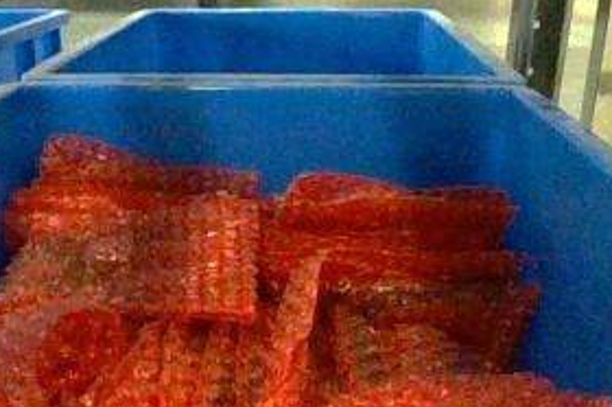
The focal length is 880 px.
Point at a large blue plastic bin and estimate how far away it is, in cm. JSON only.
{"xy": [370, 42], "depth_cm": 100.6}
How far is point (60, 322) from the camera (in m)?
0.382
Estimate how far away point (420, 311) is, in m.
0.487
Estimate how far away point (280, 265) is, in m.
0.482
